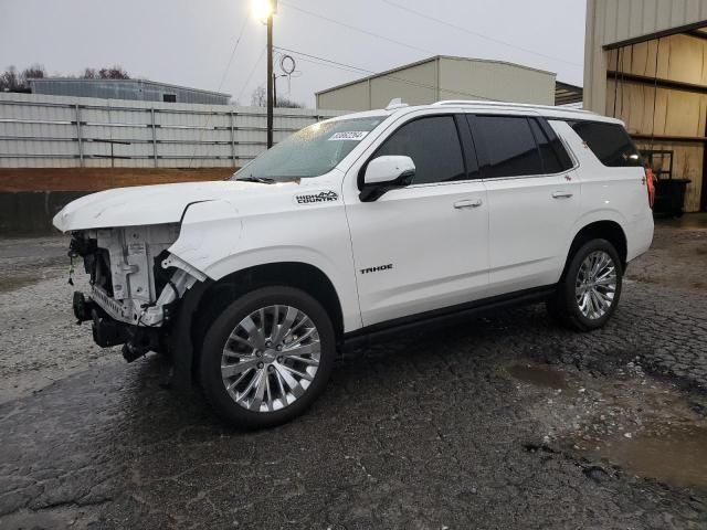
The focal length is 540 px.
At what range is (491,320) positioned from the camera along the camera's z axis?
17.6 feet

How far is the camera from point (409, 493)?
2.61 m

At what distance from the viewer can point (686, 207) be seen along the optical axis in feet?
55.4

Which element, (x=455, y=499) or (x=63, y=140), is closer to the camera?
(x=455, y=499)

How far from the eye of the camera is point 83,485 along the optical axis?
2721mm

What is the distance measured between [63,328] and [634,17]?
12.2 m

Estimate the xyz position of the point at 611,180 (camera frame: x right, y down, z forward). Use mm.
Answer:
(2323, -761, 4895)

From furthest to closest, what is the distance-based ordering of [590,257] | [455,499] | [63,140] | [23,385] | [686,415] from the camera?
[63,140] → [590,257] → [23,385] → [686,415] → [455,499]

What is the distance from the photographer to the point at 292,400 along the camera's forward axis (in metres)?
3.28

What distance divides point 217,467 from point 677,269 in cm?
745

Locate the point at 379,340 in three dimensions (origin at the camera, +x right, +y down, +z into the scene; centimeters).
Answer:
(17, 50, 359)

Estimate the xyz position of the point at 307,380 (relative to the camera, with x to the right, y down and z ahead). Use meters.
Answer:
(-0.28, 0.71, 3.32)

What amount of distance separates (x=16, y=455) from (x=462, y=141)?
11.5 feet

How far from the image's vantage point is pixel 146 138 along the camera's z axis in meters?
19.1

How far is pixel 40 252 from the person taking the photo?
1075 cm

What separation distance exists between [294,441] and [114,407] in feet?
4.44

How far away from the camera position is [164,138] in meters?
19.4

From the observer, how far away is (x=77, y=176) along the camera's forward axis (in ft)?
55.5

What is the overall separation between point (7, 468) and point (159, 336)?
1.02 meters

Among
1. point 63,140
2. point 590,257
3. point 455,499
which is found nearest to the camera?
point 455,499

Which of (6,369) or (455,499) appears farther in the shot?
(6,369)

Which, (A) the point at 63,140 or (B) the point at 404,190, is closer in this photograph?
(B) the point at 404,190

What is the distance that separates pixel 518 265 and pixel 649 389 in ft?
4.05
